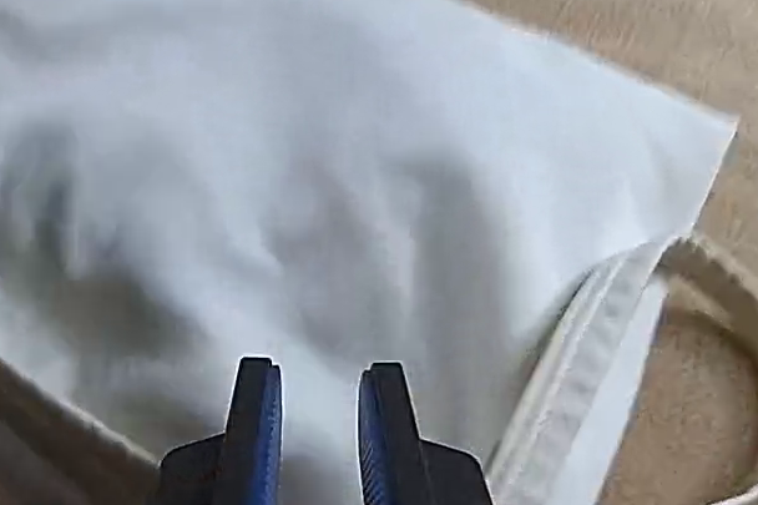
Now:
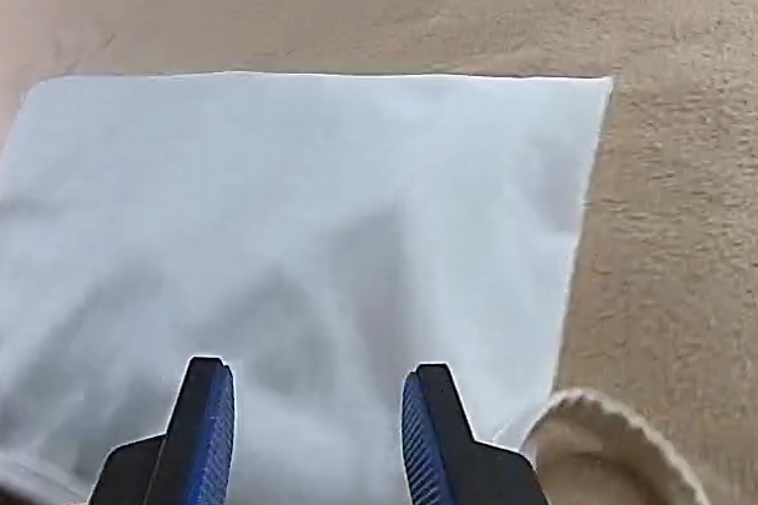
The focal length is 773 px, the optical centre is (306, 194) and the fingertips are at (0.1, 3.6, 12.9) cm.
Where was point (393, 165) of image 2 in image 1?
[487, 128]
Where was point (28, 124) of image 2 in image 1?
out of view
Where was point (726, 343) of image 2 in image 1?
out of view
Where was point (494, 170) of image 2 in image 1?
[608, 166]
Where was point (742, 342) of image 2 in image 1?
out of view
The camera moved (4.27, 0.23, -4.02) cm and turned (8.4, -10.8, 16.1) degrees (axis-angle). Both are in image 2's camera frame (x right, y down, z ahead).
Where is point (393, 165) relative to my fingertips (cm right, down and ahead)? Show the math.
Match in image 1: (487, 128)
Lens distortion: small
Without the rotation = (487, 128) rotated by (-8.4, 10.8, -16.1) degrees = (635, 168)
Shift in x = 635 - 393 = 242 px
Pixels from centre = 635 - 306 = 329 px
Depth = (focal length * move right - pixels from centre * move ahead) / shift = (773 * 4.27 - 329 * (-4.02)) / 242 = (3300.71 - (-1322.58)) / 242 = 4623.29 / 242 = 19.1 cm
Right of the camera = (x - centre x) * depth / focal length = (393 - 306) * 19.1 / 773 = 2.1 cm
Down from the camera = (y - centre y) * depth / focal length = (165 - 194) * 19.1 / 773 = -0.7 cm
Offset = (right, down, depth) - fingertips = (2.1, -0.7, 19.1) - (0.1, 3.6, 12.9) = (2.0, -4.3, 6.2) cm
If I closed now, would that point be between the fingertips? no
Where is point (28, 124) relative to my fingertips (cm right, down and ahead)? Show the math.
Match in image 1: out of view, so can't triangulate
Depth by eye: about 28.9 cm
Right of the camera: about -10.9 cm
Down from the camera: about -2.7 cm
Offset = (right, down, depth) - fingertips = (-10.9, -2.7, 28.9) - (0.1, 3.6, 12.9) = (-11.0, -6.3, 16.0) cm
If I closed now, would that point be between the fingertips? no
